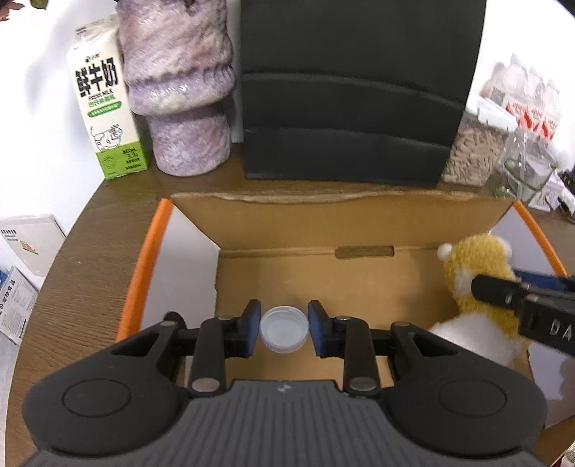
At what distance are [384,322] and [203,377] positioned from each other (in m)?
0.17

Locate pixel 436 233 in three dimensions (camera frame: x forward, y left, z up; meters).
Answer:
(0.232, -0.147, 0.007)

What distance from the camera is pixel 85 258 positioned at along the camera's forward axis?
0.24 m

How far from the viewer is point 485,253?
0.17 metres

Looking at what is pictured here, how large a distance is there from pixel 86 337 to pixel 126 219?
0.487 feet

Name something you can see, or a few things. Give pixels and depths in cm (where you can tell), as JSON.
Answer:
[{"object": "milk carton", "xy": [104, 108], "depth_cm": 25.5}, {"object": "open cardboard box", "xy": [359, 230], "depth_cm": 22.5}, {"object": "white plastic bottle cap", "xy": [285, 329]}, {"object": "plush", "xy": [474, 262], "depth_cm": 17.2}]

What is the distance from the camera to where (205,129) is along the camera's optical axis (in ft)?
0.96

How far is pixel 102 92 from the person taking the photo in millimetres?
240

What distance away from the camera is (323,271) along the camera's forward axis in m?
0.23

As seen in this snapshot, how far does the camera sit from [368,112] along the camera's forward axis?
0.863 feet

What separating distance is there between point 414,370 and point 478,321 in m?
0.13

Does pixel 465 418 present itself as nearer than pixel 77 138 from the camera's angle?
Yes

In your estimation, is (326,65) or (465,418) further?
(326,65)

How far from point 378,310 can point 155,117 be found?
0.31m

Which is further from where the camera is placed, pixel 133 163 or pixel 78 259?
pixel 133 163

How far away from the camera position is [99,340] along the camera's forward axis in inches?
7.06

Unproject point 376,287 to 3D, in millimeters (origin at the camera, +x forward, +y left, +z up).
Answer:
(219, -78, -40)

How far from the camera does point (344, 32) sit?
200 millimetres
